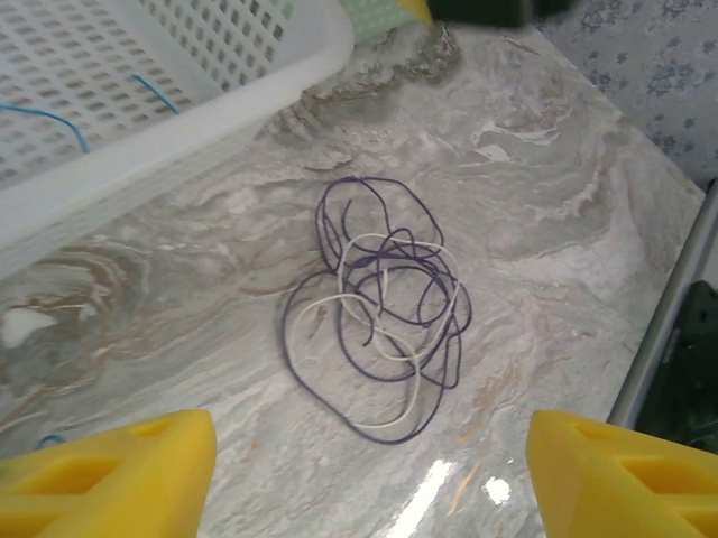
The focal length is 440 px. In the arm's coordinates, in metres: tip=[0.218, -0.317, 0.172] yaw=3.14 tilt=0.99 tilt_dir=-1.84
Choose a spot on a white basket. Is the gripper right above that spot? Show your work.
White basket: at (230, 61)
Where the gripper would land: (259, 475)
Offset right in the image ≈ -0.051 m
Offset up in the image ≈ 0.234 m
Image right, in the arm's axes = (cos(yaw), sin(yaw)) = (cos(3.14), sin(3.14)) = (-1.000, 0.002)
Image up, in the arm's axes = (-sin(yaw), cos(yaw)) = (-0.002, -1.000)
Move = offset right × image right + offset up × image up = -0.051 × (-1.000, 0.002) + 0.234 × (-0.002, -1.000) = (0.051, -0.234) m
Goal = tip + move = (0.218, -0.317) + (0.051, -0.234) = (0.269, -0.551) m
Length of the move = √(0.051² + (-0.234)²) = 0.239 m
Lined up (within 0.02 m)? 0.239 ≥ 0.02, so no
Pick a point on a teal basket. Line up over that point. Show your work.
Teal basket: at (375, 17)
Where the gripper would land: (259, 475)
Offset right in the image ≈ 0.050 m
Offset up in the image ≈ 0.345 m
Image right, in the arm's axes = (cos(yaw), sin(yaw)) = (cos(3.14), sin(3.14)) = (-1.000, 0.002)
Image up, in the arm's axes = (-sin(yaw), cos(yaw)) = (-0.002, -1.000)
Move = offset right × image right + offset up × image up = 0.050 × (-1.000, 0.002) + 0.345 × (-0.002, -1.000) = (-0.051, -0.345) m
Goal = tip + move = (0.218, -0.317) + (-0.051, -0.345) = (0.167, -0.662) m
Length of the move = √((-0.051)² + (-0.345)²) = 0.349 m
Lined up to begin with (within 0.02 m)? 0.349 ≥ 0.02, so no
